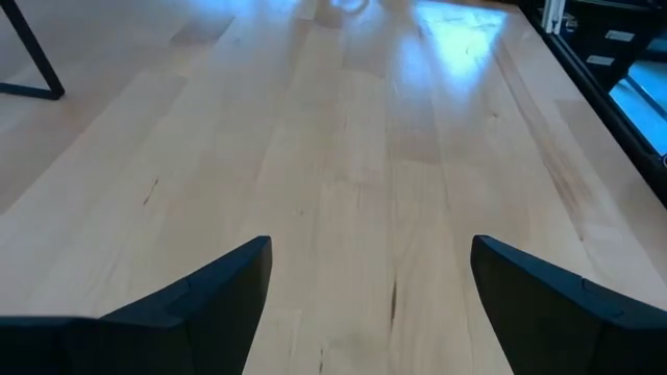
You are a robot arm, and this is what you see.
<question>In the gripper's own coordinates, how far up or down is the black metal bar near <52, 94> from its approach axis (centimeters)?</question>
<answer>3.7 centimeters up</answer>
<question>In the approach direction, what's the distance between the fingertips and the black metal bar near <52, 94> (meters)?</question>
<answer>0.183 meters</answer>
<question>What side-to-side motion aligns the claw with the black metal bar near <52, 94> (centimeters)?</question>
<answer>24.0 centimeters to the left</answer>
